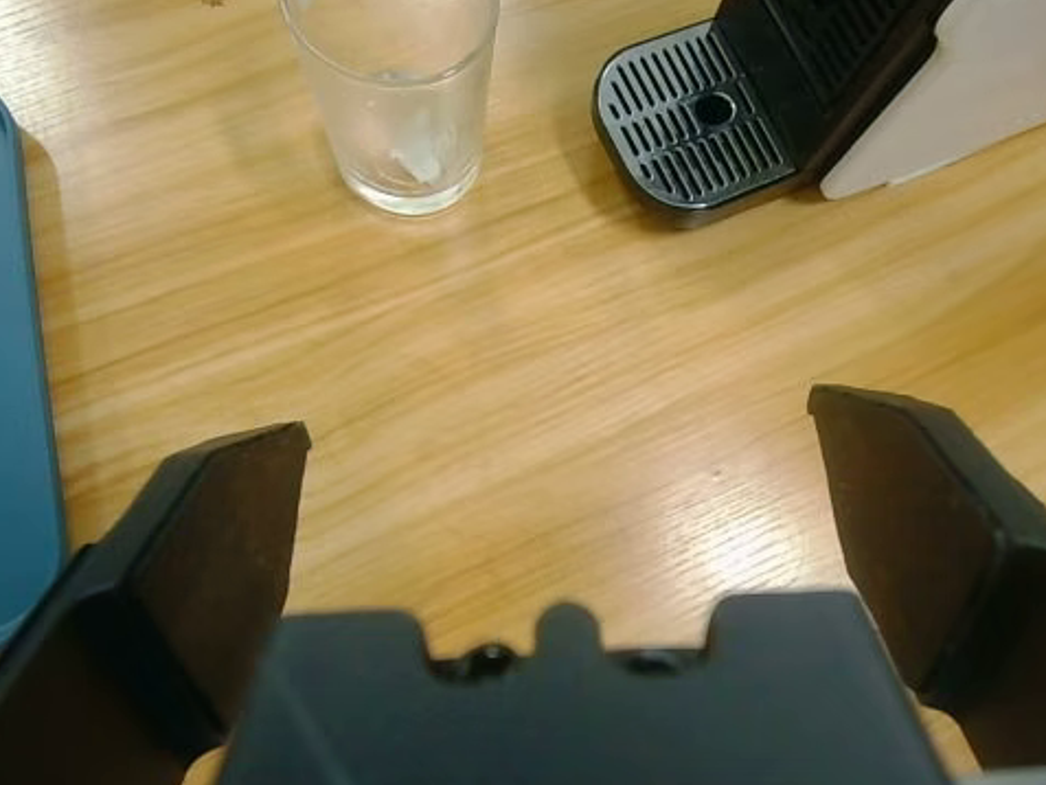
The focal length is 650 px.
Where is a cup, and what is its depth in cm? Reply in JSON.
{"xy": [391, 3], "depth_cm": 26.3}
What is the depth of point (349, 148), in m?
0.249
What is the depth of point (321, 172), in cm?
28.9
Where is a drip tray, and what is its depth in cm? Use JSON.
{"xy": [678, 112], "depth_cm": 29.0}
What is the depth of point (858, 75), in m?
0.246
